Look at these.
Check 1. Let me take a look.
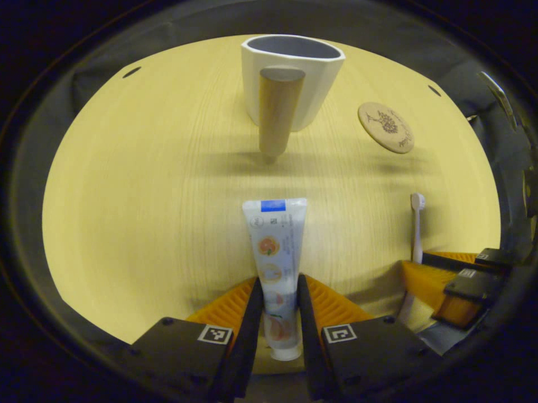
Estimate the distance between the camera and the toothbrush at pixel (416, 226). 15.6 centimeters.
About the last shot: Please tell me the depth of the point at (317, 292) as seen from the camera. 11.2 centimeters.
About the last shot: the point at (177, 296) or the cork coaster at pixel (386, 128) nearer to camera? The point at (177, 296).
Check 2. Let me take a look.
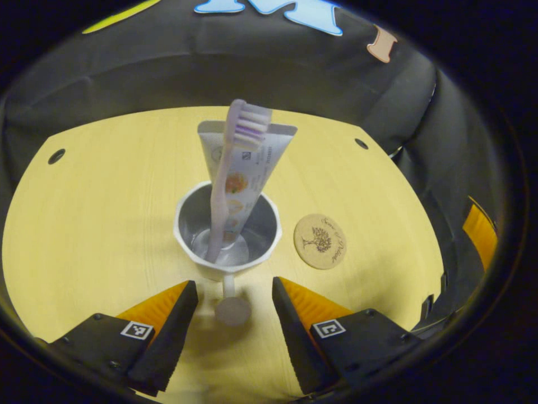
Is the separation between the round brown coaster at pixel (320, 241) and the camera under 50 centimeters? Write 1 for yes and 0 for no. 1
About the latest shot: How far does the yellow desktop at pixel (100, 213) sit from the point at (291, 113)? 56.1 centimeters.
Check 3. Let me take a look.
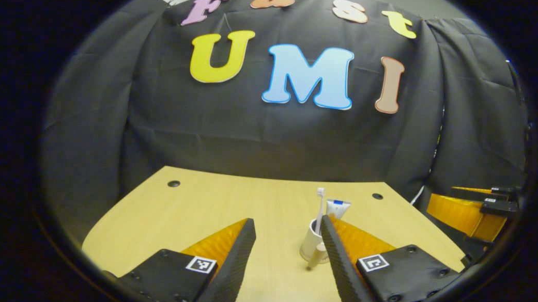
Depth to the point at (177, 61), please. 55.4 centimeters.
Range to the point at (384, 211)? 49.9 centimeters.
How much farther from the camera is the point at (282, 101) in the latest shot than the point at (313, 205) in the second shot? 31.5 centimeters.
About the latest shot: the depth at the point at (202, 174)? 73.8 centimeters.
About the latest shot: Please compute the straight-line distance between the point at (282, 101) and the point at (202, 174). 51.9 centimeters.
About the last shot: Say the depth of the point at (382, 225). 42.0 centimeters.
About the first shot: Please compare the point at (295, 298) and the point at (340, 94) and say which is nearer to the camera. The point at (295, 298).
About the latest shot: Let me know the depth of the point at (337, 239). 9.3 centimeters.
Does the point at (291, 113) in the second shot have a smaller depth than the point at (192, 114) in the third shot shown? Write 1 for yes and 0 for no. 1
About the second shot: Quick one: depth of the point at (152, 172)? 24.0 centimeters.
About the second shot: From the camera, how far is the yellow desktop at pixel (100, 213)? 17.0 centimeters.
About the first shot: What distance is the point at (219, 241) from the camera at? 14.6 centimeters.
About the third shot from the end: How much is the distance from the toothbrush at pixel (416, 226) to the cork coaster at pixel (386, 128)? 14.9 centimeters.
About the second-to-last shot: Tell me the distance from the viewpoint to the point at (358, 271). 25.9 centimeters.
